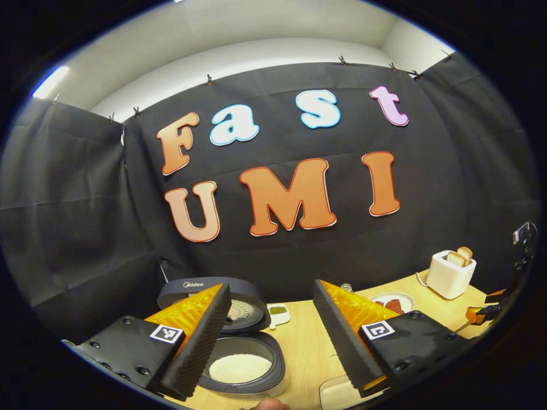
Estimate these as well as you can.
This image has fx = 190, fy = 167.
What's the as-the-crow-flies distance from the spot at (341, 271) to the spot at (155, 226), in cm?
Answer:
99.8 centimeters
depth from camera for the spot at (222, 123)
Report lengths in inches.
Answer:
30.0 inches
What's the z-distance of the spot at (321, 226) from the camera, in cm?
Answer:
71.1 centimeters
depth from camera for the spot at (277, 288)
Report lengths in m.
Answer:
0.768 meters
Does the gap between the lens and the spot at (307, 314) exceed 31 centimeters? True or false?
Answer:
true
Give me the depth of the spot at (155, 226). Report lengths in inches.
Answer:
34.3 inches
